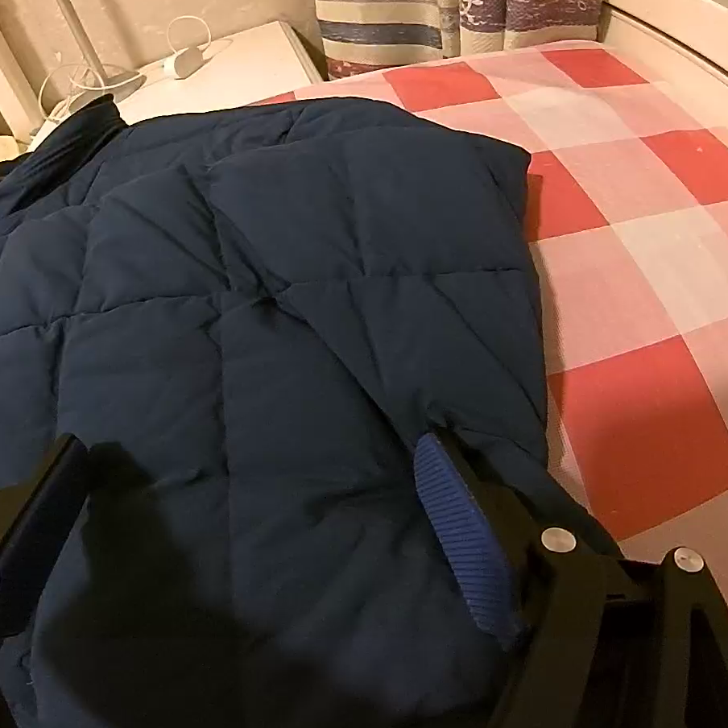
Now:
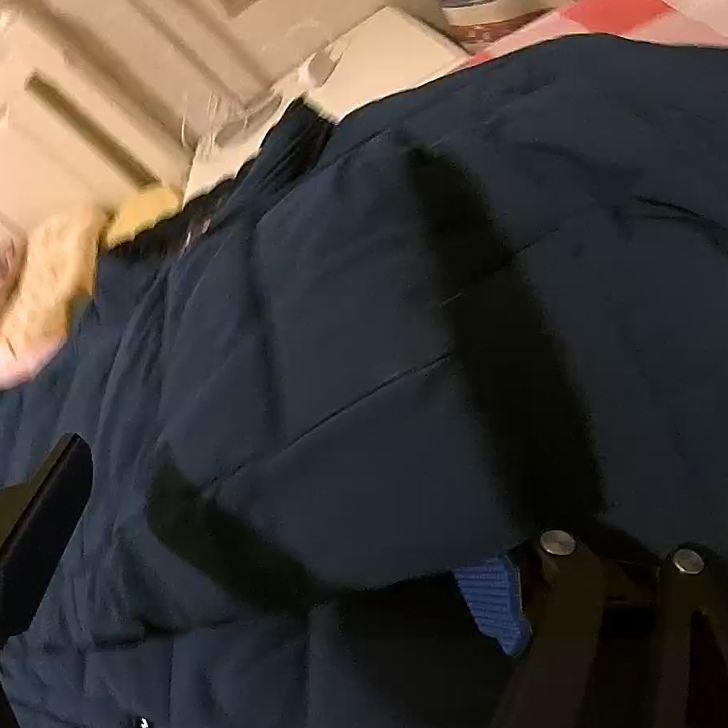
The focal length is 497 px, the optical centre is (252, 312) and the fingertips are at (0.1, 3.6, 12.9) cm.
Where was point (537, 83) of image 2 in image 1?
[285, 139]
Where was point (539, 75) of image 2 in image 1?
[293, 131]
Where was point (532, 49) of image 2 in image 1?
[319, 102]
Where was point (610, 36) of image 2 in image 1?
[394, 108]
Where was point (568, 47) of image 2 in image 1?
[344, 109]
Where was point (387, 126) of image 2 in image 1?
[146, 152]
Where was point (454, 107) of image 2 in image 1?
[205, 143]
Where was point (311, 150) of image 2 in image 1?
[85, 150]
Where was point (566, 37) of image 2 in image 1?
[353, 99]
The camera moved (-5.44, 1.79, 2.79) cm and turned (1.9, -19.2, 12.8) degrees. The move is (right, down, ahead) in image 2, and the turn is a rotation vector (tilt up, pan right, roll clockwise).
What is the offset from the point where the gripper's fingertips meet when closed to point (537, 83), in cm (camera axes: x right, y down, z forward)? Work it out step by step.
Same point in image 1: (285, 139)
Lens distortion: too large to triangulate
Depth ~ 16.5 cm
Right of the camera ~ 11.8 cm
Down from the camera ~ -9.5 cm
Offset = (right, down, depth) - fingertips = (11.8, -9.5, 16.5) - (0.1, 3.6, 12.9) = (11.7, -13.1, 3.6) cm
Is that point where the fingertips would close? no
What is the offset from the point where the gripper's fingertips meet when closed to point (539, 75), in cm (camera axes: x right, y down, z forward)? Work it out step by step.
Same point in image 1: (293, 131)
Lens distortion: too large to triangulate
Depth ~ 16.7 cm
Right of the camera ~ 12.2 cm
Down from the camera ~ -10.0 cm
Offset = (right, down, depth) - fingertips = (12.2, -10.0, 16.7) - (0.1, 3.6, 12.9) = (12.1, -13.6, 3.8) cm
Is that point where the fingertips would close? no
